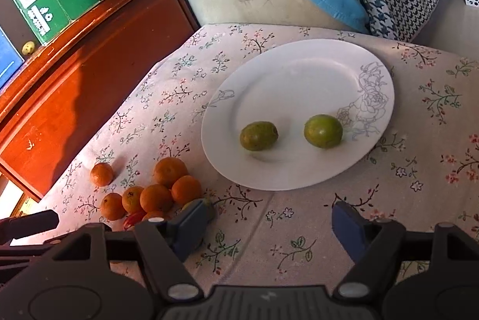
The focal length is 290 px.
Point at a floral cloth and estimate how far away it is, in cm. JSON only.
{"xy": [469, 140], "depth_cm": 20.7}
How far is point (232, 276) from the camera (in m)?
0.207
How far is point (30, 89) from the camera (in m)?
0.327
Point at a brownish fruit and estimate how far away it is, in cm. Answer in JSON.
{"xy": [169, 170], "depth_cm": 27.5}
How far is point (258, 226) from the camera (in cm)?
23.1
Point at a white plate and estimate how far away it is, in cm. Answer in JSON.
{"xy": [298, 80], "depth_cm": 32.2}
